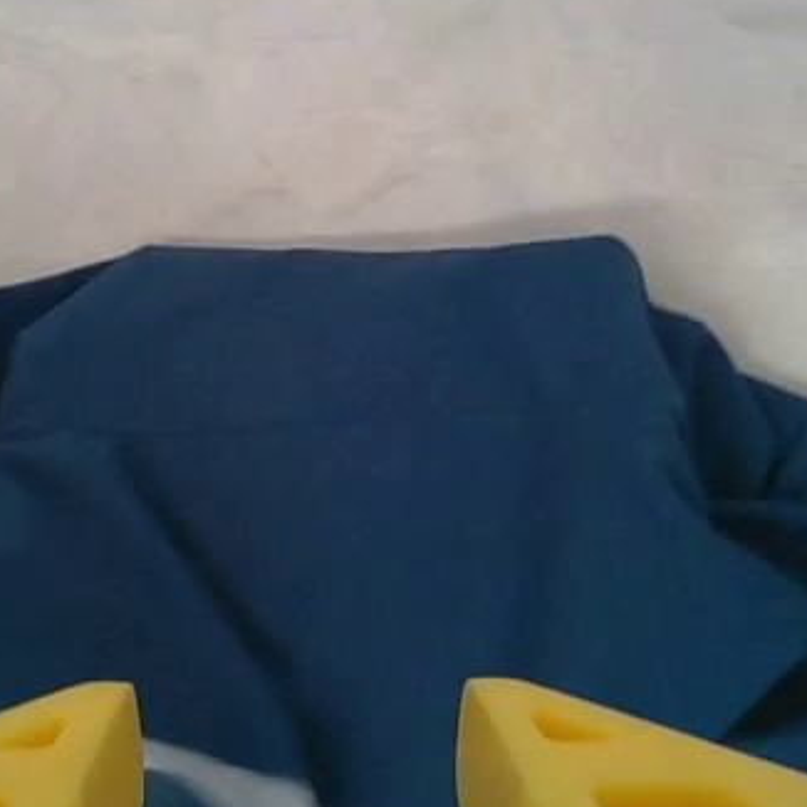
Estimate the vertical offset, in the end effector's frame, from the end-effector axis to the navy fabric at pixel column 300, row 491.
down by 4.3 inches

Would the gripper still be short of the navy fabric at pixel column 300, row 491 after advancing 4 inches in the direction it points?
yes

